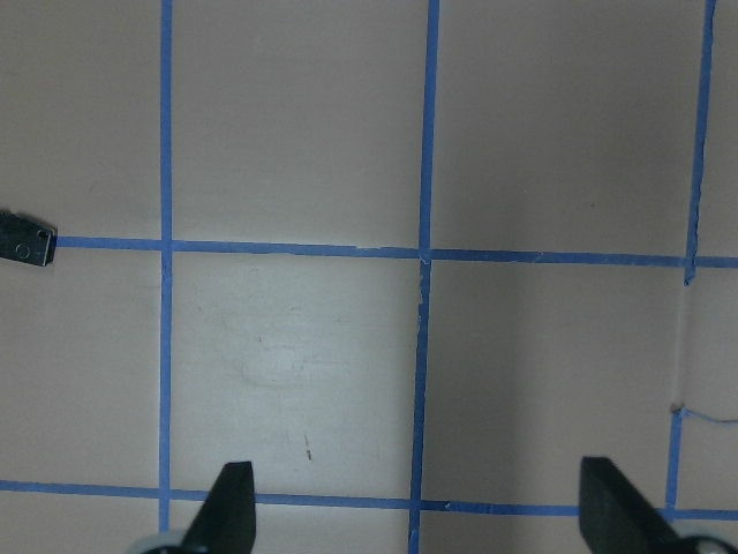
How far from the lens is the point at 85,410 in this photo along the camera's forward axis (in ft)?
1.677

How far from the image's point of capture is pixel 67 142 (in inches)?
19.43

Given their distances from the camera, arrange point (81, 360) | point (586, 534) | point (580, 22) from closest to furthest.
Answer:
1. point (586, 534)
2. point (580, 22)
3. point (81, 360)

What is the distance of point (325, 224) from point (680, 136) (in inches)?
13.03

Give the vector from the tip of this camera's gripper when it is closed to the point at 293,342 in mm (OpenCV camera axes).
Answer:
(-86, 2, 342)

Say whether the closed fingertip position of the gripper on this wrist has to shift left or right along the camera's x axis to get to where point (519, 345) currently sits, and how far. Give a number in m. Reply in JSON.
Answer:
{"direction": "right", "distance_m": 0.125}

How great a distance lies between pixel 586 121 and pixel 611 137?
0.027 m

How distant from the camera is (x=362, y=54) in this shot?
1.581 feet

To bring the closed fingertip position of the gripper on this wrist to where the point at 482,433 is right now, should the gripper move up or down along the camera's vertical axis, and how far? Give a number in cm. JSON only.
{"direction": "down", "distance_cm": 8.8}

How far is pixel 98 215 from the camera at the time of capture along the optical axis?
0.498m

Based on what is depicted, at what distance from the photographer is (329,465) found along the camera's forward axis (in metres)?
0.510

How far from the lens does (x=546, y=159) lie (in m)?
0.486

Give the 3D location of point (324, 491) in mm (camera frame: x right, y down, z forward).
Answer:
(-45, 203, 512)

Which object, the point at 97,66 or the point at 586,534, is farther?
the point at 97,66

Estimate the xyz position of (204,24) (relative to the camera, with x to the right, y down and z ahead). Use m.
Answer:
(-0.151, -0.230, 0.483)

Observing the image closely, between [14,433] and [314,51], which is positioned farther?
[14,433]

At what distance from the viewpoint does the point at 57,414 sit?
20.16 inches

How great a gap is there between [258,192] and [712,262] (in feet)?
1.382

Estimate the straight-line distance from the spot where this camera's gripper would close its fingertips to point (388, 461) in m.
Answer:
0.367

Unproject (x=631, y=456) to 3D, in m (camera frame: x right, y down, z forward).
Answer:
(0.245, 0.167, 0.504)

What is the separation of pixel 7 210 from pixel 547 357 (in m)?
0.523

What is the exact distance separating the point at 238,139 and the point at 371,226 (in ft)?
0.480

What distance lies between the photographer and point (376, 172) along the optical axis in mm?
490

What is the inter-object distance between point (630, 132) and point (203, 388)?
1.506 ft

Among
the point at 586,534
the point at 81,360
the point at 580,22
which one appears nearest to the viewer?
the point at 586,534

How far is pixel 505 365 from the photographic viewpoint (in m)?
0.500
